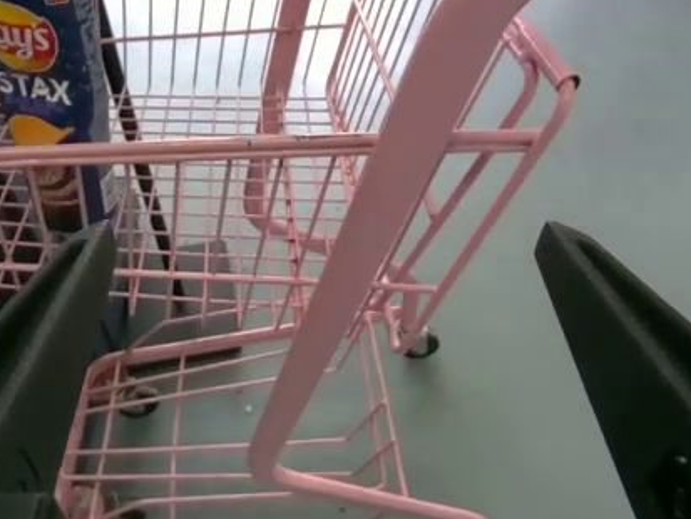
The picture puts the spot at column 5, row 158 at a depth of 25.3 cm.
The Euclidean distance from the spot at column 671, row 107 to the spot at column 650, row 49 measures 36.3 cm.
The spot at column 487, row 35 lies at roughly 21.4 cm from the camera.
